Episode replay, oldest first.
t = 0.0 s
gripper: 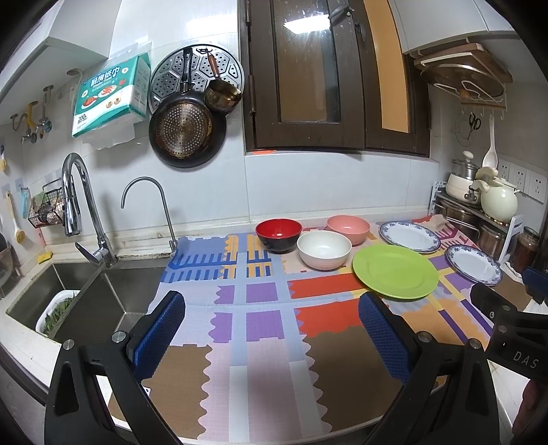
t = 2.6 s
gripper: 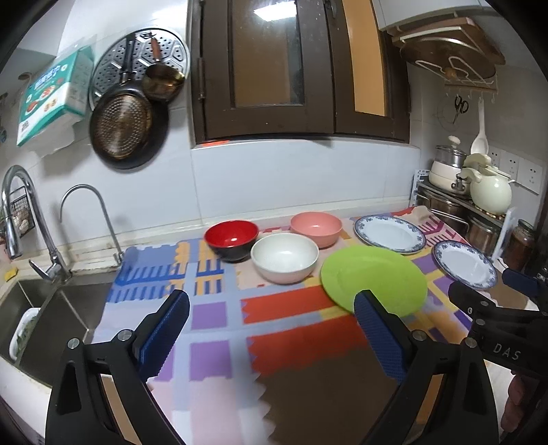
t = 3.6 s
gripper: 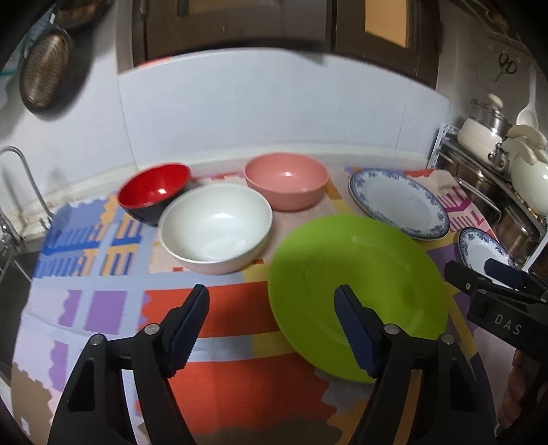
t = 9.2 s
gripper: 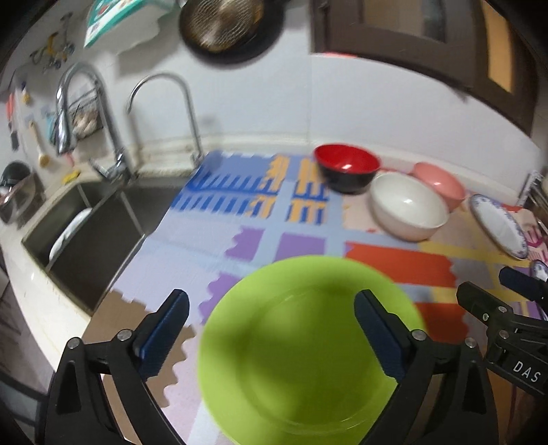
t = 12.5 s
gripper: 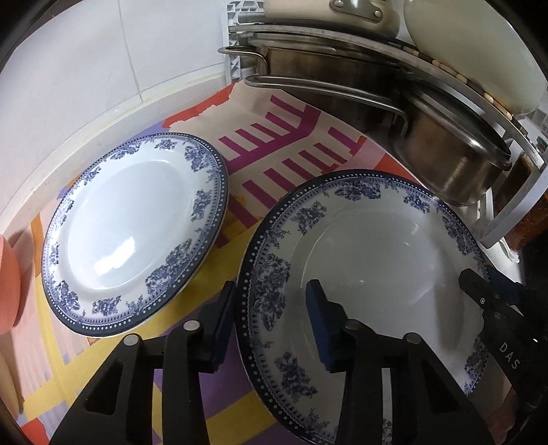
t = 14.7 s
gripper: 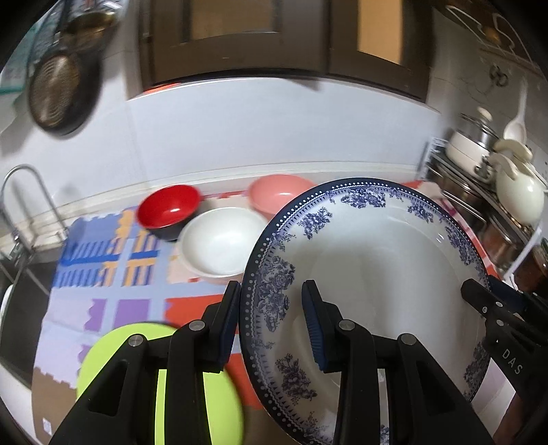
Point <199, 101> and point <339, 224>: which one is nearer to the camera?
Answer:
Point <339, 224>
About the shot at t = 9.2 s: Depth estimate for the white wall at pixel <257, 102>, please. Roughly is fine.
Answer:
15 inches
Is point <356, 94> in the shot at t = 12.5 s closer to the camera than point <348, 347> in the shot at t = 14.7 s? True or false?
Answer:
False
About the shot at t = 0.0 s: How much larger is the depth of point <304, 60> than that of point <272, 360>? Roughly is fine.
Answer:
9 inches
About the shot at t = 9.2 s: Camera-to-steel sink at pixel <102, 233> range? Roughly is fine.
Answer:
13 inches
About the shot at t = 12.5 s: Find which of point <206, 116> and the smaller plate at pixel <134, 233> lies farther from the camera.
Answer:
Point <206, 116>
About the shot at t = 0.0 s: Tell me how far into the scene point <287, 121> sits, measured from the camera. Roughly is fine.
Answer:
23 inches
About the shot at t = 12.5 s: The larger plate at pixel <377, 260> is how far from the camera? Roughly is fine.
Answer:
5 inches
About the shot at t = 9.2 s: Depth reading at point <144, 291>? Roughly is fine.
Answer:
9 inches
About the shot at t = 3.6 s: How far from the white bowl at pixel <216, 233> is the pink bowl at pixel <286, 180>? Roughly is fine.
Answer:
6 inches
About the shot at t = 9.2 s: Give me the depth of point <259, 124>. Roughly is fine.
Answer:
17 inches
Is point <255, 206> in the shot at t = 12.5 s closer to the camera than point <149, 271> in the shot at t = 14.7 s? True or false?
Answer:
True
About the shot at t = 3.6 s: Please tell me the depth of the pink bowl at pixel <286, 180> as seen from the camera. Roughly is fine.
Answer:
14 inches
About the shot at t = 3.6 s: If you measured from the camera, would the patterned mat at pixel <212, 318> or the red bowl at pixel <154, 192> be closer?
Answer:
The patterned mat
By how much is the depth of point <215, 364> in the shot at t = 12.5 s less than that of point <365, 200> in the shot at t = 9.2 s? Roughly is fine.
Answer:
11 inches
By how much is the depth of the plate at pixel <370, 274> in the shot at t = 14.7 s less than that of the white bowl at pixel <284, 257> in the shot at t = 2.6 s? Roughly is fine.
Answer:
12 inches
